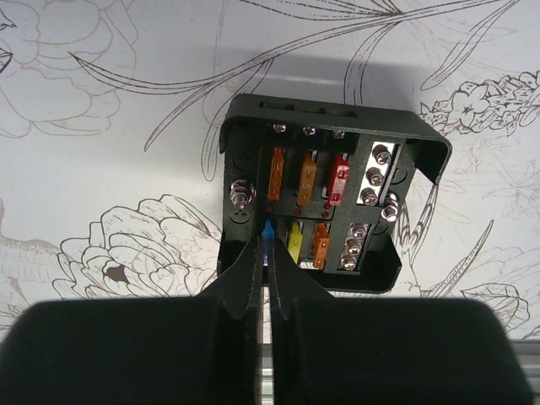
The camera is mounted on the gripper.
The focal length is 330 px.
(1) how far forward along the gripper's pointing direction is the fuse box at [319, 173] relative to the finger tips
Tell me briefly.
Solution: Something like 2.1 cm.
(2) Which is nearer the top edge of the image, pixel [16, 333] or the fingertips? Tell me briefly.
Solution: The fingertips are closer to the top edge than pixel [16, 333].
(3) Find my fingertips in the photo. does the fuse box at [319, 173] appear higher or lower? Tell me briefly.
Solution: In the photo, the fuse box at [319, 173] appears higher than the fingertips.
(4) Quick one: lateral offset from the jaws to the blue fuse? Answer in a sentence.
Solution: That's 0.5 cm right.
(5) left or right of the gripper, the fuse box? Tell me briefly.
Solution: Right, as far as I can tell.
